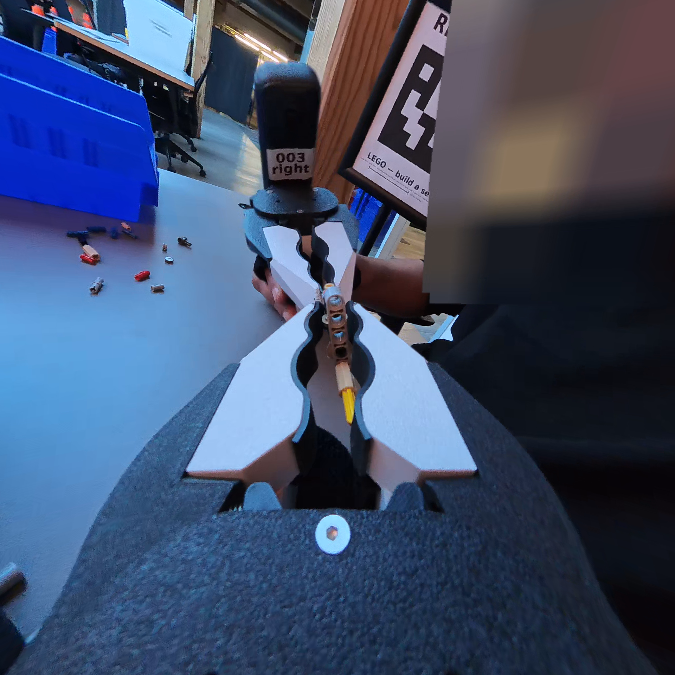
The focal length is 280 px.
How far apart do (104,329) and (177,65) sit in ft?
13.335

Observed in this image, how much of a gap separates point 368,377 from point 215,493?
53mm

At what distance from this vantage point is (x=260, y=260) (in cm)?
23.5

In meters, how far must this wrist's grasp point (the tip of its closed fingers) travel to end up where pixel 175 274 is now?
0.218

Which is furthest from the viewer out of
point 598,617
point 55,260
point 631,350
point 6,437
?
point 55,260

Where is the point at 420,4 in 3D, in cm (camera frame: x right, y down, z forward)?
(13.4, -53.9, 45.8)

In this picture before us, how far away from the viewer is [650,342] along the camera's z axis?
0.671ft

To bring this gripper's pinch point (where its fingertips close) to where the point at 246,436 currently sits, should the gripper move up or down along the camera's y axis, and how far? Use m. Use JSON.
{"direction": "down", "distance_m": 0.039}

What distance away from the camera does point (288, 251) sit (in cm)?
20.0

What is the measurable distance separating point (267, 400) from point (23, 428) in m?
0.151

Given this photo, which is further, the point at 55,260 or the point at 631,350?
the point at 55,260

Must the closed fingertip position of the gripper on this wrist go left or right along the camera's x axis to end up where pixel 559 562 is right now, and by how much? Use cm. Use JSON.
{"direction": "right", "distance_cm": 3.9}

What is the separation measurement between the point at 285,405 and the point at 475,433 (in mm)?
51

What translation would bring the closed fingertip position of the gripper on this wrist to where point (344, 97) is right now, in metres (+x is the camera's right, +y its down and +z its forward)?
(0.016, -0.540, 0.502)

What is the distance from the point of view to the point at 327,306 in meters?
0.130

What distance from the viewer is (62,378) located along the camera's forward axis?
16.7cm

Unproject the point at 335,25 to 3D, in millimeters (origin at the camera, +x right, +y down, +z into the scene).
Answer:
(-5, -652, 591)

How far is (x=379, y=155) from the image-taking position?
0.577 meters

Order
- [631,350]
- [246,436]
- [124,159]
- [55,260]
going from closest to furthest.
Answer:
[246,436], [631,350], [55,260], [124,159]

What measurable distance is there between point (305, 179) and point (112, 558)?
0.276 metres

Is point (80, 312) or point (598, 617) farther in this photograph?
point (80, 312)

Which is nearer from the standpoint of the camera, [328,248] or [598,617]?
[598,617]

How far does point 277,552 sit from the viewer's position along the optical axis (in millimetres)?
47

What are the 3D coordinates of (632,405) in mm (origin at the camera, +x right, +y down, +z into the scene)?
(218, 50, 209)

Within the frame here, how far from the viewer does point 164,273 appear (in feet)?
0.919

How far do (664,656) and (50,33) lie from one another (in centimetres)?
391.4

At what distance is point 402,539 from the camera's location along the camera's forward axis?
4.9 centimetres
